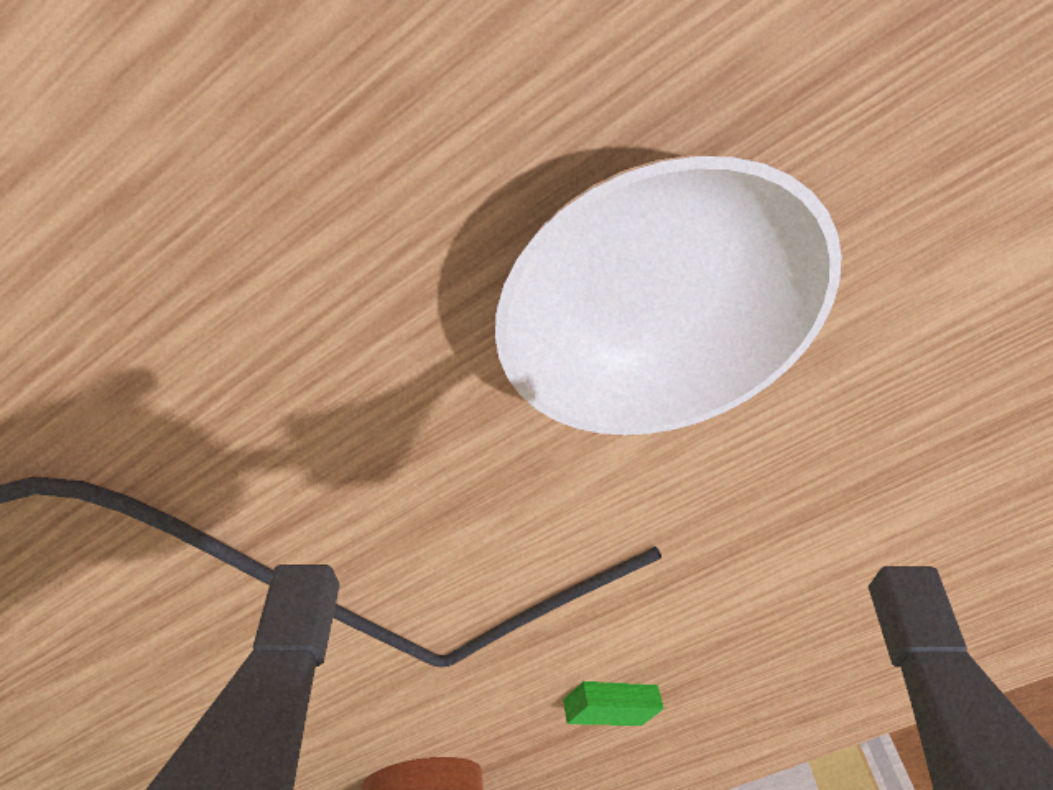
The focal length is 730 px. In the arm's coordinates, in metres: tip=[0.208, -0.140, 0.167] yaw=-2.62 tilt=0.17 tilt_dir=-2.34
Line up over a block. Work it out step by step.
Block: pixel (612, 703)
Where the gripper would land: (531, 264)
Error right in the image ≈ 0.042 m
Error up in the image ≈ -0.312 m
Image right, in the arm's axes = (cos(yaw), sin(yaw)) = (cos(-2.62), sin(-2.62)) = (-0.867, -0.498)
Image up, in the arm's axes = (-sin(yaw), cos(yaw)) = (0.498, -0.867)
Move = error right × image right + error up × image up = 0.042 × (-0.867, -0.498) + (-0.312) × (0.498, -0.867) = (-0.192, 0.250) m
New position = tip + move = (0.208, -0.140) + (-0.192, 0.250) = (0.016, 0.110) m
Length of the move = √((-0.192)² + 0.250²) = 0.315 m
Lined up before the move (within 0.02 m)? 0.315 ≥ 0.02, so no
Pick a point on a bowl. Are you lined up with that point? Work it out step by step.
Bowl: pixel (667, 295)
Where the gripper would land: (531, 264)
Error right in the image ≈ 0.042 m
Error up in the image ≈ -0.025 m
Image right, in the arm's axes = (cos(yaw), sin(yaw)) = (cos(-2.62), sin(-2.62)) = (-0.867, -0.498)
Image up, in the arm's axes = (-sin(yaw), cos(yaw)) = (0.498, -0.867)
Move = error right × image right + error up × image up = 0.042 × (-0.867, -0.498) + (-0.025) × (0.498, -0.867) = (-0.049, 0.001) m
New position = tip + move = (0.208, -0.140) + (-0.049, 0.001) = (0.159, -0.139) m
Length of the move = √((-0.049)² + 0.001²) = 0.049 m
Lined up (within 0.02 m)? 0.049 ≥ 0.02, so no
